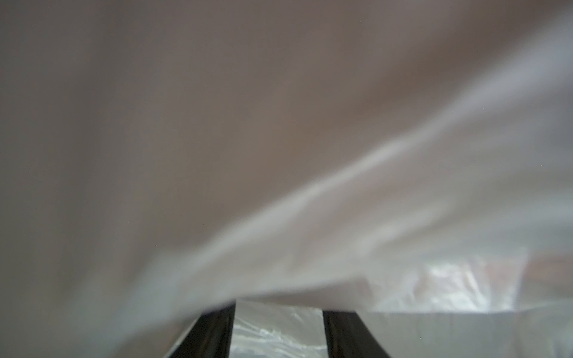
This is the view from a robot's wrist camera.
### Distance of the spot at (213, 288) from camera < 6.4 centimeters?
No

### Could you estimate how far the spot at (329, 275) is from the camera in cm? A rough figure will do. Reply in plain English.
About 15 centimeters.

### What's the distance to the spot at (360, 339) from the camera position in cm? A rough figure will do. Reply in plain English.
Around 6 centimeters.

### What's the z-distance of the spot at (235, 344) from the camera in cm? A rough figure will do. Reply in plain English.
The camera is 15 centimeters from the spot at (235, 344).

